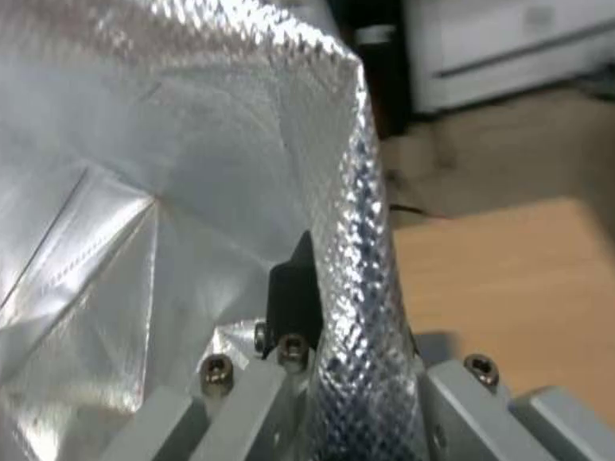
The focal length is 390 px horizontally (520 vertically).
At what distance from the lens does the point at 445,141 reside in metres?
2.526

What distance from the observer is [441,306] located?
0.634m

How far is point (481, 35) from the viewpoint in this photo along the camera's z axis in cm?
252.2

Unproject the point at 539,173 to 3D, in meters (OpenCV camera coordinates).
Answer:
(1.181, -0.217, 2.017)

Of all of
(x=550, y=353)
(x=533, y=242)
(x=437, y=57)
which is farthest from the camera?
(x=437, y=57)

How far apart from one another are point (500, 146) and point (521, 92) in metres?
0.572

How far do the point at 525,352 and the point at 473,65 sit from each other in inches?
94.27

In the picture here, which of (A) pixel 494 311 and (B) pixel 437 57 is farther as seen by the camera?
(B) pixel 437 57

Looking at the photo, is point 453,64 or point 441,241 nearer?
point 441,241

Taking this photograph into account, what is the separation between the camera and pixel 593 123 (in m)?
2.178

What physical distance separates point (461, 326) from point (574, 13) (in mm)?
2545

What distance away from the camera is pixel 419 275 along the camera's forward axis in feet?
2.280

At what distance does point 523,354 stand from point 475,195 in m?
1.649

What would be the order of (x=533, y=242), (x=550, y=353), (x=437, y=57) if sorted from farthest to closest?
(x=437, y=57), (x=533, y=242), (x=550, y=353)

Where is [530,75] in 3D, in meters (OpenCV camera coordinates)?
(1.445, -0.758, 2.578)

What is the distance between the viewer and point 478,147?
7.716ft

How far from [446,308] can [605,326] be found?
0.202 metres

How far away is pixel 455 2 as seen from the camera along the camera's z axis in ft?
8.036

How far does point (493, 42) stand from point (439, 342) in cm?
241.8

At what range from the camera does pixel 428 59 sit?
2632 mm

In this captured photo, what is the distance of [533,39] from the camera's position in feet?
8.219

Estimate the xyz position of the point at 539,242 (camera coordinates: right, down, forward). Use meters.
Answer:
(0.388, 0.016, 0.662)

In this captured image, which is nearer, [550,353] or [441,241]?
[550,353]
